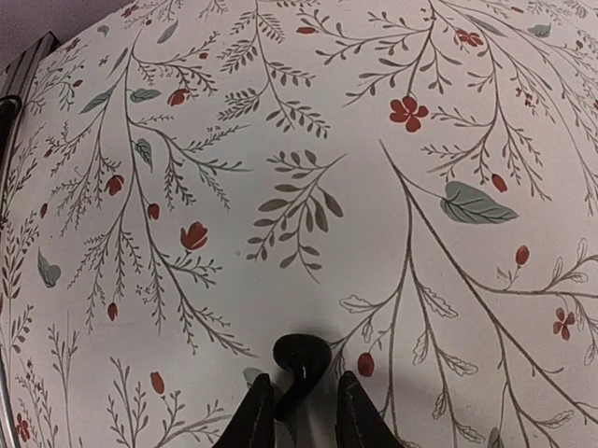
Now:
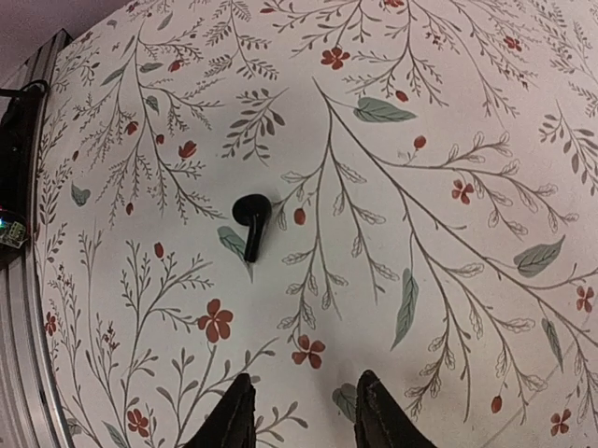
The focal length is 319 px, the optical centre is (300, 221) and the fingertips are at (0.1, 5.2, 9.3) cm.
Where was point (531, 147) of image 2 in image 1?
out of view
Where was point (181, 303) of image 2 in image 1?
out of view
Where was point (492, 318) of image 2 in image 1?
out of view
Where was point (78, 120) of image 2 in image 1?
[49, 159]
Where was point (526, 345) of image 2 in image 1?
out of view
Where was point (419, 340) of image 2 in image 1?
out of view
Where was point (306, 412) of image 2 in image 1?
out of view
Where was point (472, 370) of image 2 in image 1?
out of view
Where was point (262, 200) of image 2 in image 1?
[319, 346]
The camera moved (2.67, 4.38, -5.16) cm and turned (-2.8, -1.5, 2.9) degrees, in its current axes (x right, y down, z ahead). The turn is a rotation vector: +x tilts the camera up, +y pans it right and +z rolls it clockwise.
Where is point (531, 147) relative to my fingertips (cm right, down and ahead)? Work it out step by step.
In image 1: out of view, so can't triangulate
Estimated depth ≈ 13.8 cm
Right of the camera ≈ 12.5 cm
Down from the camera ≈ -4.1 cm
From the fingertips = (right, down, depth) - fingertips = (12.5, -4.1, 13.8) - (0.1, 5.2, 9.3) = (12.4, -9.3, 4.5) cm
Is that point where the fingertips would close? no
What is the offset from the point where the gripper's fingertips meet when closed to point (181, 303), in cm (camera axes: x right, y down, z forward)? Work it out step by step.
In image 1: out of view, so can't triangulate
Estimated depth ≈ 14.8 cm
Right of the camera ≈ -5.9 cm
Down from the camera ≈ 4.1 cm
From the fingertips = (right, down, depth) - fingertips = (-5.9, 4.1, 14.8) - (0.1, 5.2, 9.3) = (-6.0, -1.1, 5.5) cm
Is that point where the fingertips would close? no
